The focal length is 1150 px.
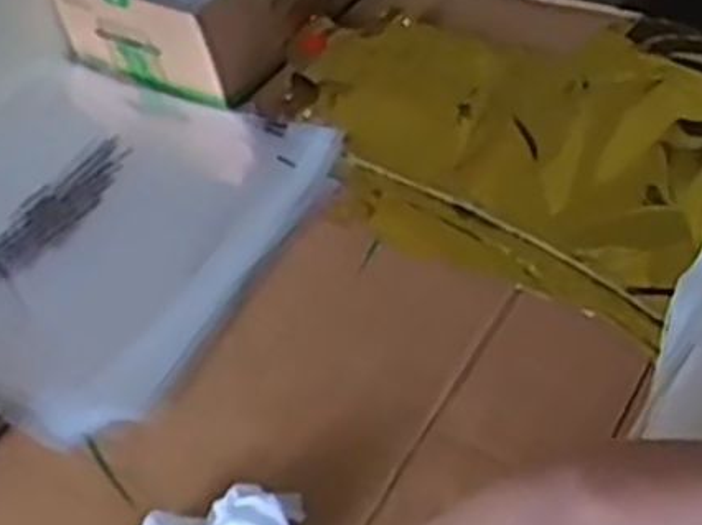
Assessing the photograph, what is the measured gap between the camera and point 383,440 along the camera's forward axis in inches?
20.73

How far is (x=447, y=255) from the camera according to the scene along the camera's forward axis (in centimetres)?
59.7

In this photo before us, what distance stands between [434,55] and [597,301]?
22.4 centimetres

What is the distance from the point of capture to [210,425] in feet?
1.800

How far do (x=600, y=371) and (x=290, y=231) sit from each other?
18.6 centimetres

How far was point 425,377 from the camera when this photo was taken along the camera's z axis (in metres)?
0.545

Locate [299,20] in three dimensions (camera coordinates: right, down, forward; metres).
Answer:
(-0.032, -0.152, 0.726)

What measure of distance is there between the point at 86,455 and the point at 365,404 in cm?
12.7

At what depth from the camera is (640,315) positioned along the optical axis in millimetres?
552

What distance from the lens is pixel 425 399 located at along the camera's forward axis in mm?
536

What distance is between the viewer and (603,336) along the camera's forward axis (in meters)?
0.549

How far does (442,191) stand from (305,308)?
0.102m

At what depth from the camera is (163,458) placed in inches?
21.24

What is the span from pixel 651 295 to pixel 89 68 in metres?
0.397

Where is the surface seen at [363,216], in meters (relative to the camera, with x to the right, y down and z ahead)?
(0.007, -0.025, 0.627)

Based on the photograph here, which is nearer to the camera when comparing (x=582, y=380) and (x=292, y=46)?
(x=582, y=380)

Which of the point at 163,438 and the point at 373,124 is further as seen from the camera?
the point at 373,124

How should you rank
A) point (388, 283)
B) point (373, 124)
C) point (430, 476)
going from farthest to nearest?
point (373, 124) → point (388, 283) → point (430, 476)

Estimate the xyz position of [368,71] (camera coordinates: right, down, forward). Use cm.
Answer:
(1.1, -11.8, 71.1)

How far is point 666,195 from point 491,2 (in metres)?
0.202

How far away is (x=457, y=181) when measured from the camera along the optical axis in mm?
644

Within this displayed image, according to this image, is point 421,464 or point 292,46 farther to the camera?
point 292,46

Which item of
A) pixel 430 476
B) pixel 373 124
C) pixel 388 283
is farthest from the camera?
pixel 373 124
